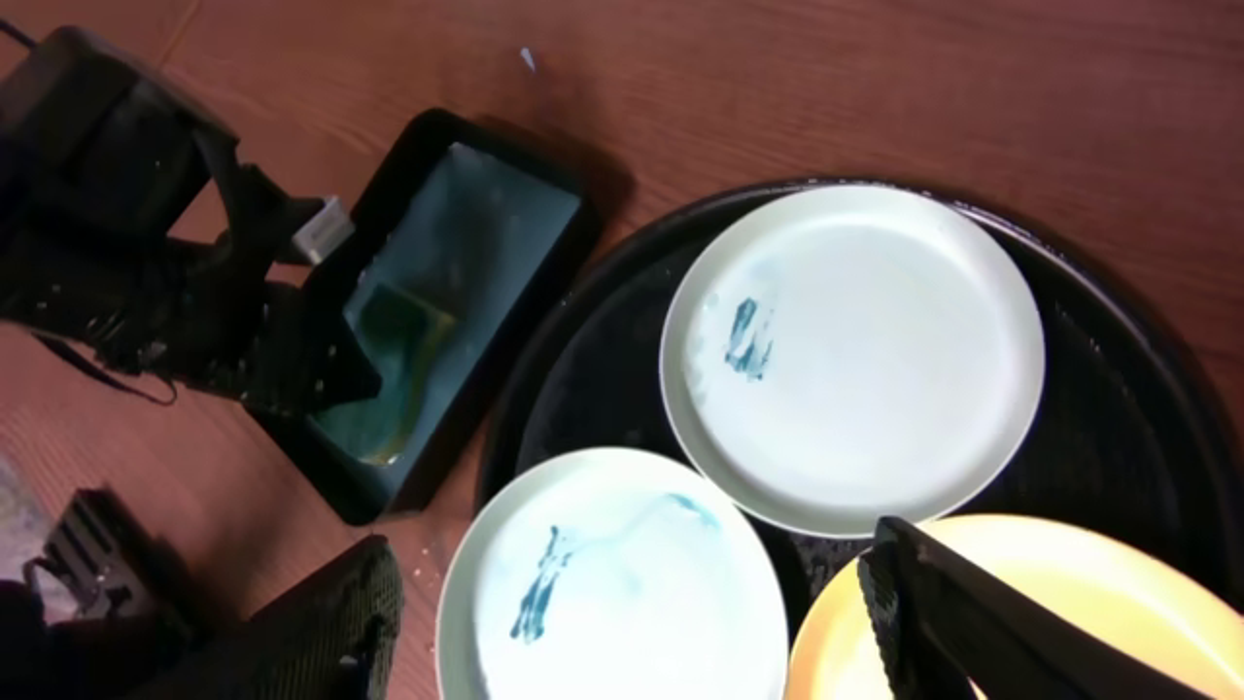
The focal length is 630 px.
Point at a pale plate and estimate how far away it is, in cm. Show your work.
Pixel: (611, 599)
Endpoints: (449, 574), (774, 574)
Size in the image = 774 - 449 = 325 px
Actual size ≈ 18.1 cm
Distance = focal length · actual size / size in the image = 630 · 18.1 / 325 = 35.1 cm
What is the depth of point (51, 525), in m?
0.60
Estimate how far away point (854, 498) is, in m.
0.32
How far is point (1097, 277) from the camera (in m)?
0.29
